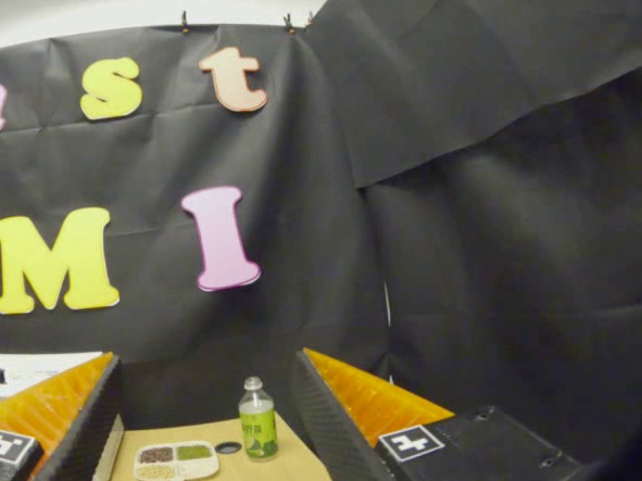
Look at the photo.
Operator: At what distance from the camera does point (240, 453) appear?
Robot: 23.1 inches.
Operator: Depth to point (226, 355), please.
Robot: 33.6 inches.
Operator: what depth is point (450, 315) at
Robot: 31.5 inches.
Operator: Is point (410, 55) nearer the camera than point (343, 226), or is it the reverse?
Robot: Point (410, 55).
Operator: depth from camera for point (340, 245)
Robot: 39.5 inches.
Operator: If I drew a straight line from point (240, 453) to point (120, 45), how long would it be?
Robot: 54.8 inches.
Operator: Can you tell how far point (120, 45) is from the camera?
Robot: 33.6 inches.
